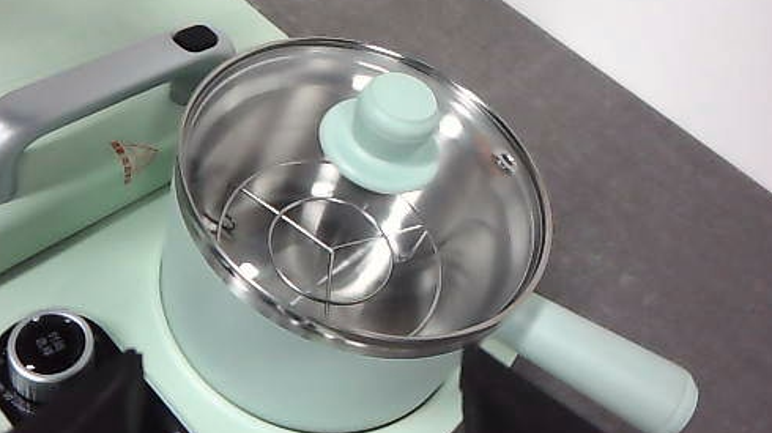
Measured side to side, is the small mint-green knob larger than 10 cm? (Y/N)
N
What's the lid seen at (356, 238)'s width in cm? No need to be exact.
around 15 cm
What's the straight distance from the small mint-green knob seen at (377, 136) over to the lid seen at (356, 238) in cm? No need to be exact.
around 10 cm
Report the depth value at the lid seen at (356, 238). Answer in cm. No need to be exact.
around 34 cm
